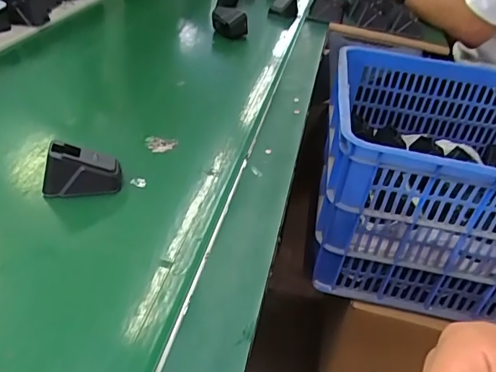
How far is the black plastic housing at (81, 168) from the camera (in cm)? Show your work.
Edge pixels: (45, 168), (121, 168)
True size ≈ 7.2 cm
Size in pixels = 121 − 45 = 76 px
Focal length ≈ 450 px
Depth = focal length × true size ÷ size in pixels = 450 × 7.2 ÷ 76 = 42.6 cm
